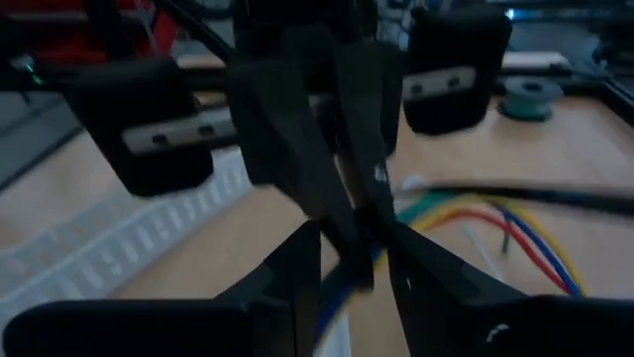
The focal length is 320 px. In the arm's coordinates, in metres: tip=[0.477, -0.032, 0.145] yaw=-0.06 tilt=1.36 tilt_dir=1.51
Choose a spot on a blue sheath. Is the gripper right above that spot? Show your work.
Blue sheath: pixel (337, 294)
Where the gripper would land: (349, 245)
Error right in the picture ≈ -0.005 m
Error up in the picture ≈ -0.011 m
Picture right, in the arm's axes = (cos(yaw), sin(yaw)) = (cos(-0.06), sin(-0.06)) = (0.998, -0.060)
Picture up, in the arm's axes = (-sin(yaw), cos(yaw)) = (0.060, 0.998)
Move = error right · picture right + error up · picture up = -0.005 · (0.998, -0.060) + (-0.011) · (0.060, 0.998) = (-0.006, -0.011) m
New position = tip + move = (0.477, -0.032) + (-0.006, -0.011) = (0.471, -0.043) m
Distance to move = √((-0.006)² + (-0.011)²) = 0.013 m
Lined up (within 0.02 m)? 0.013 < 0.02, so yes
